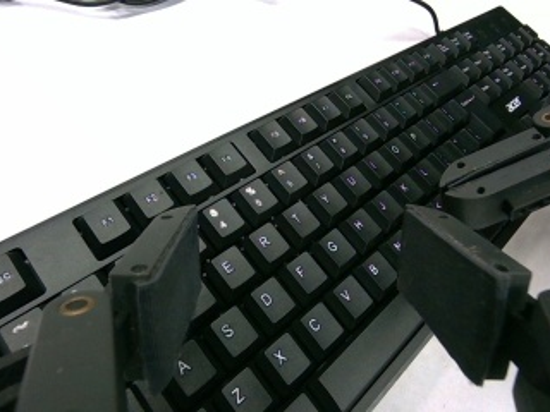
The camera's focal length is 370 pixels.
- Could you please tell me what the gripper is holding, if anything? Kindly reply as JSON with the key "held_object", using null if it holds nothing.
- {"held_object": null}
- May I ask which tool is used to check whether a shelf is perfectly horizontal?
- A spirit level.
- What's the depth to the keyboard @ (336,181)?
- 18.0 cm
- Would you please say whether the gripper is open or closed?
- It is open.
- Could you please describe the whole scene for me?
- A black computer keyboard with light lettering lies diagonally across a white surface. Two dark gripper fingers reach in from the left and right sides of the view, above the keys. Part of a dark cable and another dark object can be seen along the top edge.
